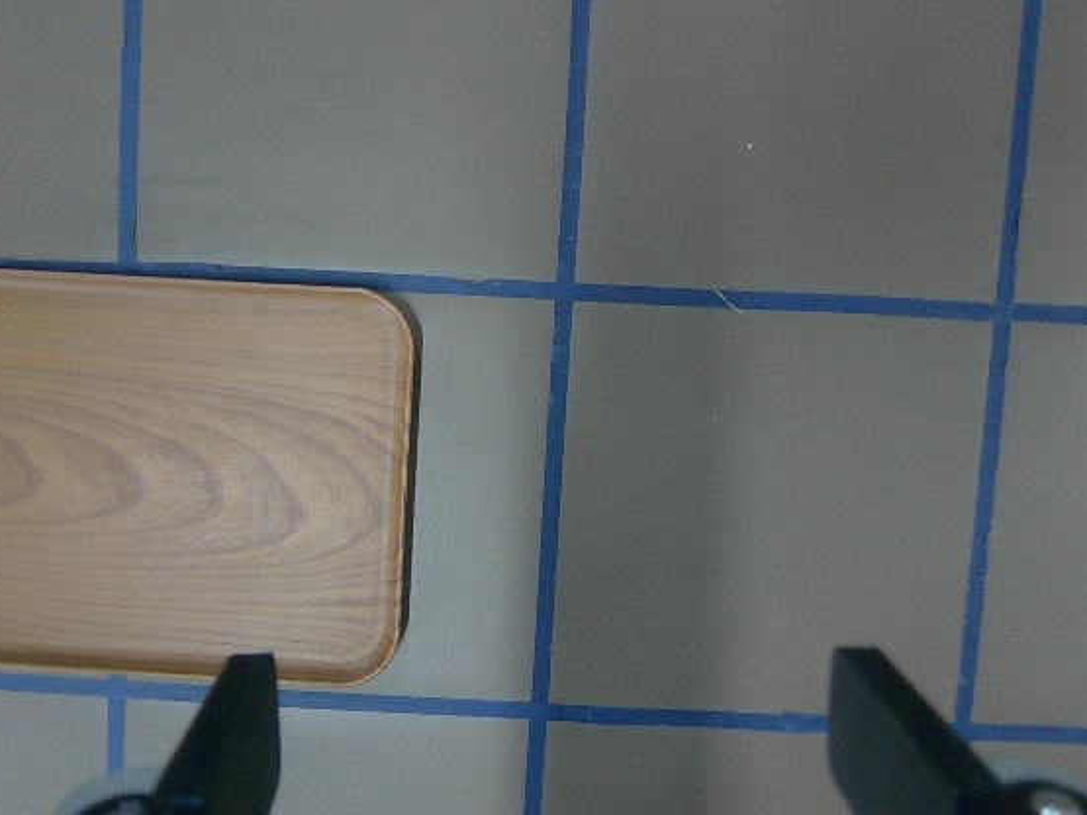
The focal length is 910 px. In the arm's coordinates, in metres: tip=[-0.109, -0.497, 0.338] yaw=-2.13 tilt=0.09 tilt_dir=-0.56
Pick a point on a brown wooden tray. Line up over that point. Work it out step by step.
Brown wooden tray: pixel (130, 473)
Going straight down, the gripper lands at: (505, 434)
Gap right in the picture: about -0.212 m
Gap up in the picture: about -0.018 m
Picture right, in the arm's axes = (cos(yaw), sin(yaw)) = (cos(-2.13), sin(-2.13)) = (-0.531, -0.848)
Picture up, in the arm's axes = (-sin(yaw), cos(yaw)) = (0.848, -0.531)
Move = gap right * picture right + gap up * picture up = -0.212 * (-0.531, -0.848) + (-0.018) * (0.848, -0.531) = (0.097, 0.189) m
Target = tip + move = (-0.109, -0.497) + (0.097, 0.189) = (-0.012, -0.308) m
Distance to move = sqrt(0.097^2 + 0.189^2) = 0.212 m
Lined up to begin with (within 0.02 m)? 0.212 >= 0.02, so no
